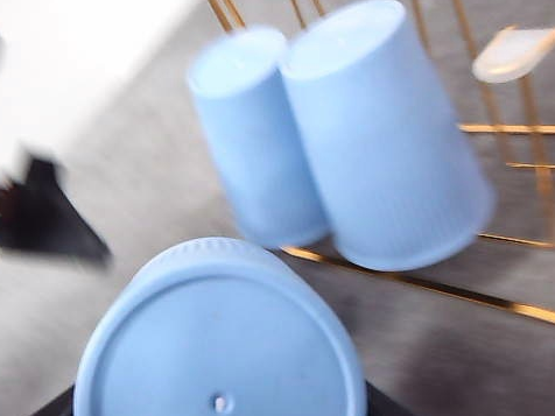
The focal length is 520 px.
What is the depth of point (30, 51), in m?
0.78
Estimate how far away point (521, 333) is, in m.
0.26
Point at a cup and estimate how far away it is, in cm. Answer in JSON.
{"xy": [234, 80], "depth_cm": 26.8}
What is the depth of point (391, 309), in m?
0.31
